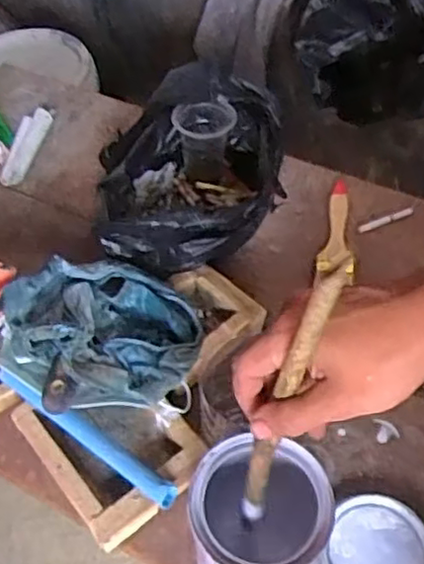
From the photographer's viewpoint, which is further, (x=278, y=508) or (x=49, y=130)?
(x=49, y=130)

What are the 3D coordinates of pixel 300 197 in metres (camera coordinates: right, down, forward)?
(0.104, -0.100, 0.778)

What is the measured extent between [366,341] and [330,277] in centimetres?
6.3

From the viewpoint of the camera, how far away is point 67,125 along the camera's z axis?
86.7 centimetres

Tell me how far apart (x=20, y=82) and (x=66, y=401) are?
0.52 meters

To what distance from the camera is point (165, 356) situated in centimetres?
61.6

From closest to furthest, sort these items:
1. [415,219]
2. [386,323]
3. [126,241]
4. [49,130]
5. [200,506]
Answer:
[386,323], [200,506], [126,241], [415,219], [49,130]

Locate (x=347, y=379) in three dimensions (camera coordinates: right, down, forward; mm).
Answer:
(72, 52, 358)

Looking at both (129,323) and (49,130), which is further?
(49,130)

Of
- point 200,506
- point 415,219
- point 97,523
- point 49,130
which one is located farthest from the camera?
point 49,130

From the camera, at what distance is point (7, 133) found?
34.32 inches

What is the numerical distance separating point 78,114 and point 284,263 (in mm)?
351

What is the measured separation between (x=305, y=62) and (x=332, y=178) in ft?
0.47

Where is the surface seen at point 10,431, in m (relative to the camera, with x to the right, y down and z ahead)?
(-0.193, 0.143, 0.633)

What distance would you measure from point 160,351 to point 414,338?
315mm

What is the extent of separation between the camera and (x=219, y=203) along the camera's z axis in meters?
0.75

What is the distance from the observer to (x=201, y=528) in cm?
47.2

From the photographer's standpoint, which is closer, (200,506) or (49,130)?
(200,506)

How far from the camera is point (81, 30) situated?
1350 mm

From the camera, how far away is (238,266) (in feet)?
2.46

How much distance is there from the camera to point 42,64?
1294mm

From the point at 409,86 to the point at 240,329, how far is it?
12.99 inches

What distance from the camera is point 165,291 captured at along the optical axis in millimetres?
674
